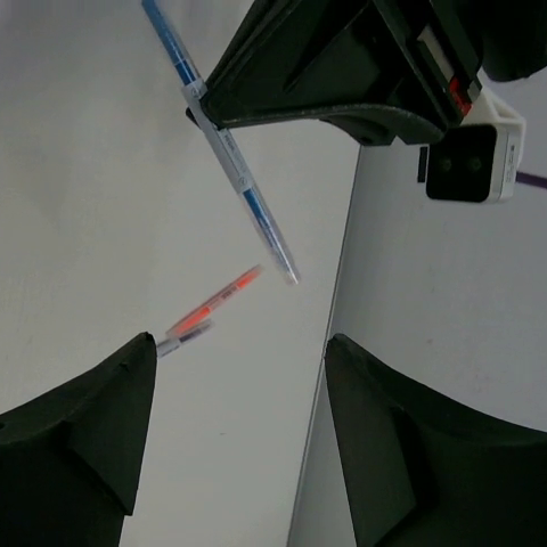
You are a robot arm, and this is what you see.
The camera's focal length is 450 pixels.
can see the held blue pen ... Y
